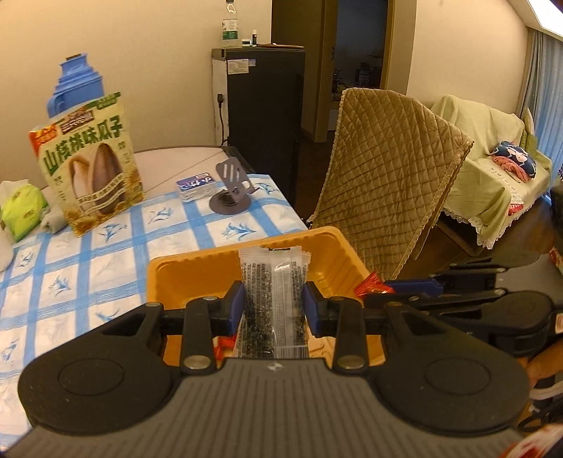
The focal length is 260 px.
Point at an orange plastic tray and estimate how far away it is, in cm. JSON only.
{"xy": [176, 279], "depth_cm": 33.5}
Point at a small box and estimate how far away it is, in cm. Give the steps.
Location: (198, 186)
Opposite edges: (177, 191), (215, 182)
Size in pixels = sqrt((215 - 177)**2 + (191 - 182)**2) = 39 px
Real size ~ 8.4 cm
Distance = focal length * real size / size in pixels = 260 * 8.4 / 39 = 56.0 cm
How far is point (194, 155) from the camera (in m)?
0.720
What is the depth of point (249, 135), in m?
0.931
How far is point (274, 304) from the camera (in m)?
0.146
